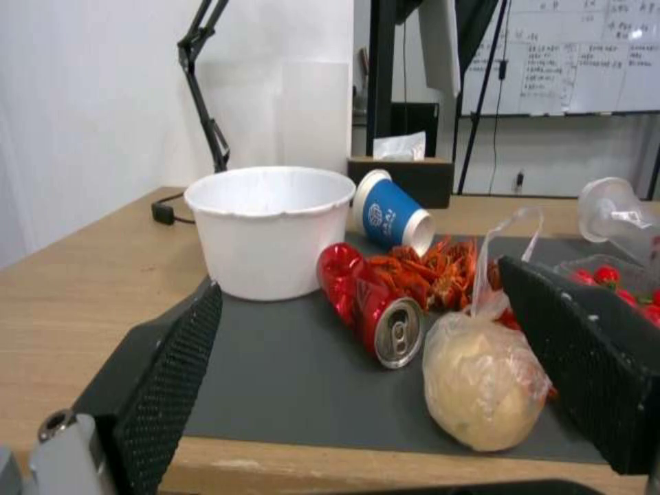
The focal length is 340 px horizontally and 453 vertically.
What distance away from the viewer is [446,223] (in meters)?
0.671

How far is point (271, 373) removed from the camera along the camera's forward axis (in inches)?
11.97

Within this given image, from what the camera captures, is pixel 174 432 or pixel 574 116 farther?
pixel 574 116

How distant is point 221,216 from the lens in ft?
1.195

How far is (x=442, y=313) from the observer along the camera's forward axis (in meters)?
0.389

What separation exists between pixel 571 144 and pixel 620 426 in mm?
3275

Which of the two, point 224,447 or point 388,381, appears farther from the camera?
point 388,381

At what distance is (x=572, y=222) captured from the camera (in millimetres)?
689

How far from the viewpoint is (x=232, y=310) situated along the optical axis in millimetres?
392

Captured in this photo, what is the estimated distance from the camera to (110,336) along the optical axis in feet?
1.174

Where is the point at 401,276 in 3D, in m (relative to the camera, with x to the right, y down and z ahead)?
(0.086, 0.023, 0.398)

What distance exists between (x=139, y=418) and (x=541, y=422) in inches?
11.44

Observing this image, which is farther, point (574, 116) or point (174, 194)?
point (574, 116)

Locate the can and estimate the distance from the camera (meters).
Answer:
[368,312], 0.305 meters

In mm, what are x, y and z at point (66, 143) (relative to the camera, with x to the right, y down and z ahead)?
(-691, -210, 868)

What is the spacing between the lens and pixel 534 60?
7.704 feet

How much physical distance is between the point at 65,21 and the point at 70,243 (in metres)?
0.493

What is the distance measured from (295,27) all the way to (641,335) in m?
0.800
